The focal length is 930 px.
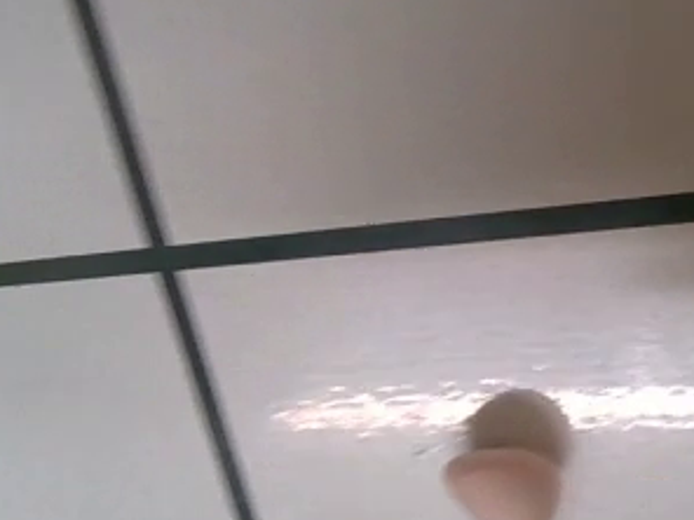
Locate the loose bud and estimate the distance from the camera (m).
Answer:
(509, 479), 0.136 m

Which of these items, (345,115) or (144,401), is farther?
(144,401)

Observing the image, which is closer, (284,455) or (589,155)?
(589,155)

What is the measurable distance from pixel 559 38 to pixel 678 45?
0.047ft

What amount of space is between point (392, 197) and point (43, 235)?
5.8 centimetres

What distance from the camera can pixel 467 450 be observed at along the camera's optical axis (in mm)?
138

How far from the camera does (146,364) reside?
0.153 meters

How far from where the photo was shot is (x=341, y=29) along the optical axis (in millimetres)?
120

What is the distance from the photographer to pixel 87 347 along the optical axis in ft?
0.514

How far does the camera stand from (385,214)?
0.420ft

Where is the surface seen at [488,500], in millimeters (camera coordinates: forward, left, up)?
(139, -22, -37)

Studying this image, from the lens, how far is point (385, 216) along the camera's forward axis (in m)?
0.128

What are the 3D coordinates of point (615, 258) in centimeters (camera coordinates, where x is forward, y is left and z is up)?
(11.8, -3.5, 0.0)

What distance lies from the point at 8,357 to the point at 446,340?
7.8 cm

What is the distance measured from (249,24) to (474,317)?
50 millimetres

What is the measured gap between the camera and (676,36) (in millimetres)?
105

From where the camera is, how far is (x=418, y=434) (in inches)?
5.50

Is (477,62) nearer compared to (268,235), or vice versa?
(477,62)
